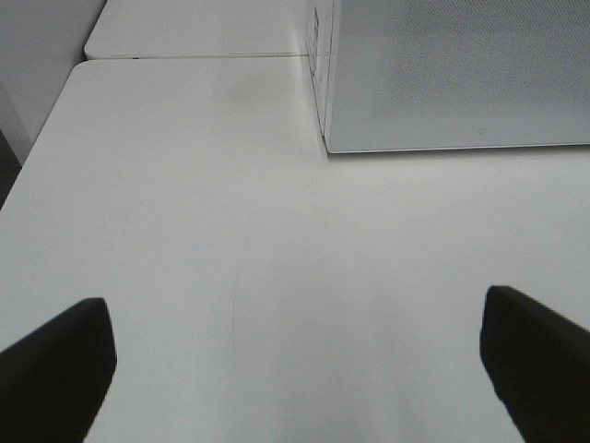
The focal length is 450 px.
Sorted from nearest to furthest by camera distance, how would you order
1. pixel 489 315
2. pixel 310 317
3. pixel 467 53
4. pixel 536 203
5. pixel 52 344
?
pixel 52 344, pixel 489 315, pixel 310 317, pixel 467 53, pixel 536 203

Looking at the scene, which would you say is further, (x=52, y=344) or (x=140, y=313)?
(x=140, y=313)

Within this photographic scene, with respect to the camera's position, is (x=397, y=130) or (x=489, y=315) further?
(x=397, y=130)

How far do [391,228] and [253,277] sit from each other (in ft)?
0.50

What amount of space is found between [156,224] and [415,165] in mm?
302

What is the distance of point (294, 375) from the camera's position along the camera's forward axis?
36.9 centimetres

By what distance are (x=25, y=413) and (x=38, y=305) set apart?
37.6cm

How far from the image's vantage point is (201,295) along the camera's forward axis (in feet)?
1.38

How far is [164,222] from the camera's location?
0.48 meters

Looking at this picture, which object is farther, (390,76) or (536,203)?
(536,203)

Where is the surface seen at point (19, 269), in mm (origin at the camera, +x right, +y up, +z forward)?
(-260, -65, 437)

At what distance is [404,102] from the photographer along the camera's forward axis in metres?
0.49

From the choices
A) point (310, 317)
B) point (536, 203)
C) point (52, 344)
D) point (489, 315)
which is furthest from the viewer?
point (536, 203)

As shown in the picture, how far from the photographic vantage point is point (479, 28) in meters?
0.43

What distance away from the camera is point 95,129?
22.88 inches

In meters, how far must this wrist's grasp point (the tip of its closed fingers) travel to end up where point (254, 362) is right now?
0.28

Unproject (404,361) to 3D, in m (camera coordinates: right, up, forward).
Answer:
(0.092, -0.132, 0.378)

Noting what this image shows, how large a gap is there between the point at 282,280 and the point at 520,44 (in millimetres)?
325

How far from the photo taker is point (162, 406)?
353 millimetres

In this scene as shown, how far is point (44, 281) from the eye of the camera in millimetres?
427

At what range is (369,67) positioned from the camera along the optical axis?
0.45 metres

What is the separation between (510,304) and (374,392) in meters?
0.28

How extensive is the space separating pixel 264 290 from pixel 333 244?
0.285ft

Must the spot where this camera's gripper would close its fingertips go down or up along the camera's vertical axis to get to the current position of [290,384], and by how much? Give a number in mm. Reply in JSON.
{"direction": "down", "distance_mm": 114}

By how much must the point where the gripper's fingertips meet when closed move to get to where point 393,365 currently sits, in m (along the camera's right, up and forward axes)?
(0.082, -0.103, 0.255)

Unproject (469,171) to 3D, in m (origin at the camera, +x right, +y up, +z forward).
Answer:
(0.206, 0.035, 0.534)

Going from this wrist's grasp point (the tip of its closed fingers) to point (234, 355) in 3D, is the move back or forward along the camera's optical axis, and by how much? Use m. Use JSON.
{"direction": "forward", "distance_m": 0.259}
